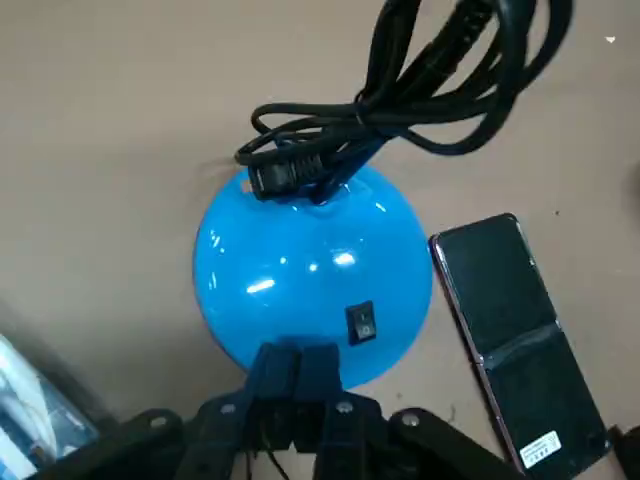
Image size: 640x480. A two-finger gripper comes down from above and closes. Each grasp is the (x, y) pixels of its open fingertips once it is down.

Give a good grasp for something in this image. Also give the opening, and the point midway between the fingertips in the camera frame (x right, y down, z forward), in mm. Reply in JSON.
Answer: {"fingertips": [[308, 353], [389, 311]], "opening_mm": 52, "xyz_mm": [15, 47, 208]}

